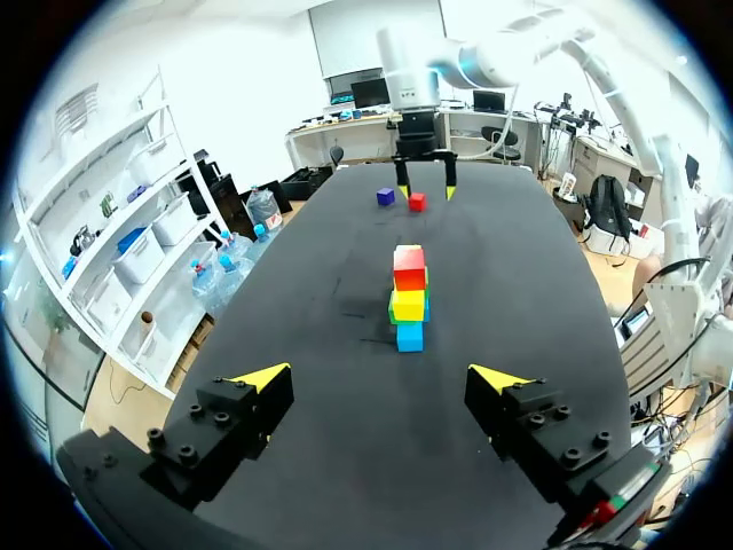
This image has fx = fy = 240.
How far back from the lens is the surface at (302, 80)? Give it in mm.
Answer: around 2377 mm
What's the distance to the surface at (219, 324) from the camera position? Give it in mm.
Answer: around 366 mm
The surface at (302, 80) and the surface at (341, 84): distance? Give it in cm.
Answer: around 60.9 cm
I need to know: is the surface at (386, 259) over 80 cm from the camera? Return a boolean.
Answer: false
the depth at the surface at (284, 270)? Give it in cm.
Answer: around 44.4 cm
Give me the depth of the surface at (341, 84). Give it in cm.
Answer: around 268.5 cm
